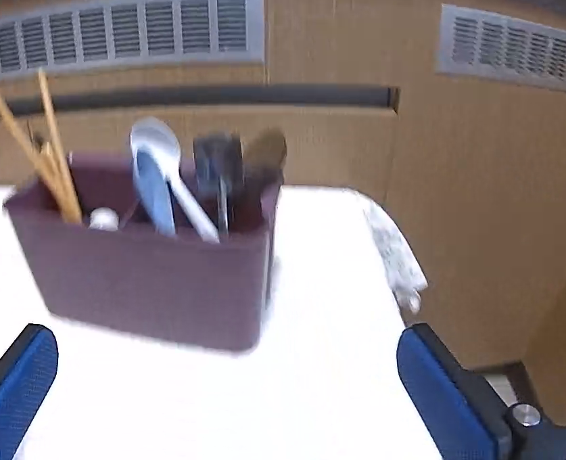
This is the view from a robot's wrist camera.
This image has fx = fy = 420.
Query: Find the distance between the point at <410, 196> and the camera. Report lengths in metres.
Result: about 0.517 metres
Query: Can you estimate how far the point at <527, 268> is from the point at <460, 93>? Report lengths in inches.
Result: about 13.4 inches
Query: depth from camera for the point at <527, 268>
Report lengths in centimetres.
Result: about 60.8 centimetres
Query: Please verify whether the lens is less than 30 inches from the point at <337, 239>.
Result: yes
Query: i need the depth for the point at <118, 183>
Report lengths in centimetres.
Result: about 30.1 centimetres
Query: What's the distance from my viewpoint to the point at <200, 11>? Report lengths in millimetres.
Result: about 378 millimetres
